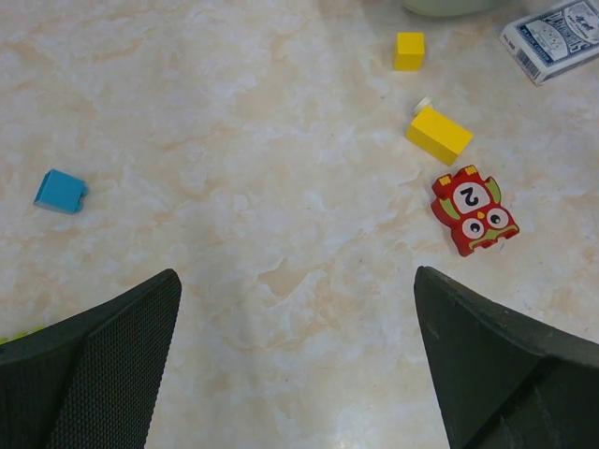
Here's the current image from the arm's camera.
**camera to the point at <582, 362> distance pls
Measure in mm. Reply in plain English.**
The range from the camera to the point at <582, 362> is 64 millimeters.

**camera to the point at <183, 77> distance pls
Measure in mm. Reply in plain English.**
The range from the camera to the point at <183, 77> is 413 millimeters.

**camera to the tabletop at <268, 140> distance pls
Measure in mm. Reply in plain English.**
The range from the camera to the tabletop at <268, 140> is 387 millimeters.

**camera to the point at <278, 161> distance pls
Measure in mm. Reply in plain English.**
The range from the camera to the point at <278, 161> is 380 millimeters.

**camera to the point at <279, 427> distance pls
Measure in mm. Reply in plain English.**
The range from the camera to the point at <279, 427> is 313 millimeters.

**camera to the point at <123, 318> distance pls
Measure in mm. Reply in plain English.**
The range from the camera to the point at <123, 318> is 99 millimeters.

